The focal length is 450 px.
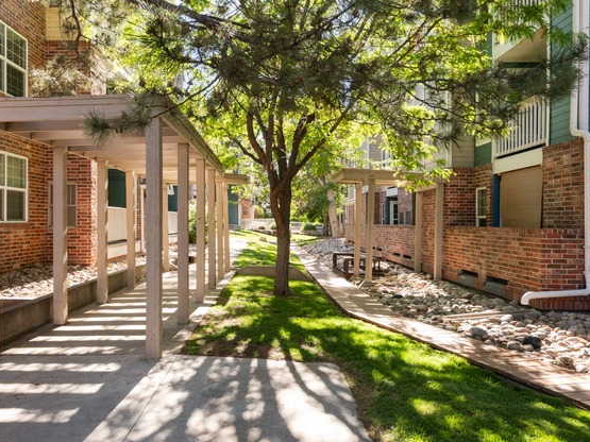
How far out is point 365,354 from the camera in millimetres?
5079

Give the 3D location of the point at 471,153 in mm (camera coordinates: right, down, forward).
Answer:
(4724, -1811, 12393)

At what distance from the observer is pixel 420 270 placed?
43.2 ft

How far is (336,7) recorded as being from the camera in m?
4.69

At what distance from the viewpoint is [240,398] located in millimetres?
3844

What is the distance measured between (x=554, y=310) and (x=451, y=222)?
4702mm

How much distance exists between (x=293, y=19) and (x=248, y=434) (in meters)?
3.83

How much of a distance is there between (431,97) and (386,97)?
70 cm

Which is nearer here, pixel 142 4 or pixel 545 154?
pixel 142 4

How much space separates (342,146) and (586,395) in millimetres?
7970

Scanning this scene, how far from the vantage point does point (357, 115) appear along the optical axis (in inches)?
321

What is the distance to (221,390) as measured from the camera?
158 inches

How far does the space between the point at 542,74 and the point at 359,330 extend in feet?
12.2

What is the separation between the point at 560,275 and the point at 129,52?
7929 millimetres

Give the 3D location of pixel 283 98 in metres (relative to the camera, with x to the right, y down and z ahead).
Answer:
(-0.11, -1.13, 4.20)

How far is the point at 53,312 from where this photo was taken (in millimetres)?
6355

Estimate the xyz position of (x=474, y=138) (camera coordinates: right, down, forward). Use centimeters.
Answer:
(481, -221, 1239)

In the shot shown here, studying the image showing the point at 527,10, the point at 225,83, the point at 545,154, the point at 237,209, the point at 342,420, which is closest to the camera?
the point at 342,420

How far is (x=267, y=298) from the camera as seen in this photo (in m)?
8.49

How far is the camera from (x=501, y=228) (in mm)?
8834

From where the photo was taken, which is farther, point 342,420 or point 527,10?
point 527,10

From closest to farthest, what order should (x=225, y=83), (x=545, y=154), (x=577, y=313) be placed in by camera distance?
(x=225, y=83), (x=577, y=313), (x=545, y=154)

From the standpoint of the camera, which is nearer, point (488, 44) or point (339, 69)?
point (339, 69)
